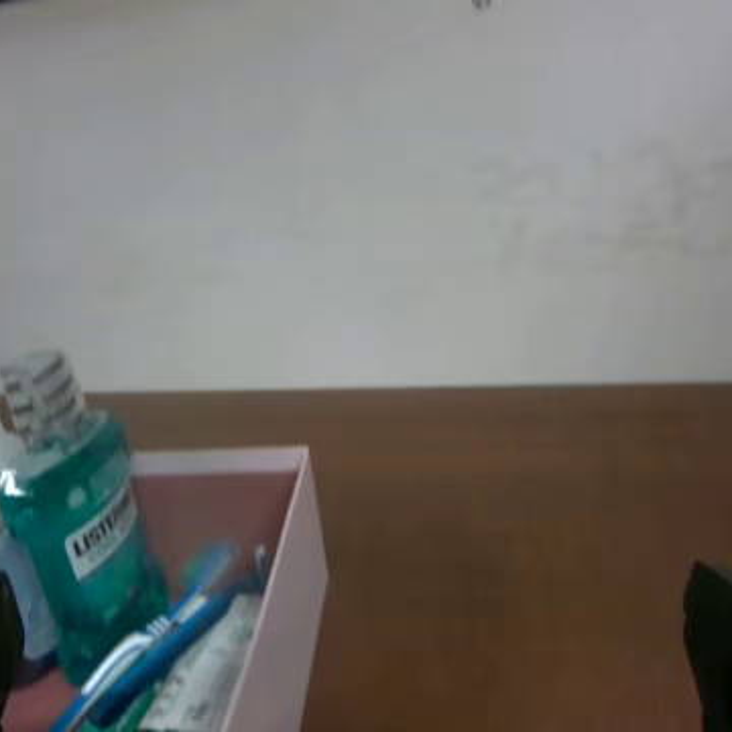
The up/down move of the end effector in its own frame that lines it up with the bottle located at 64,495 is 11 centimetres down.
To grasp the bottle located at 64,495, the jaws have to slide left.
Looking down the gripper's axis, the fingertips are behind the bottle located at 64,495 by 18 centimetres.
